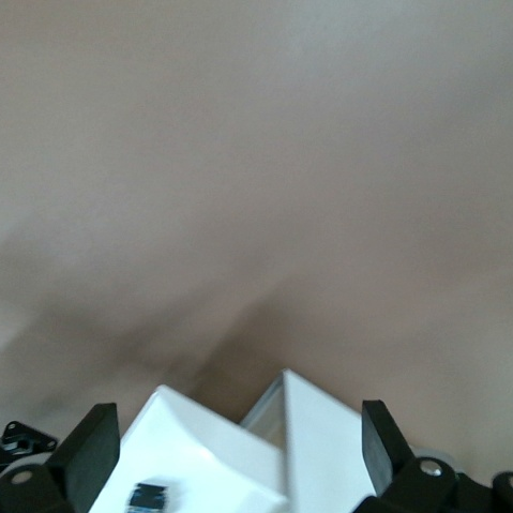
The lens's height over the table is 19 inches.
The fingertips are 14 inches off the table.
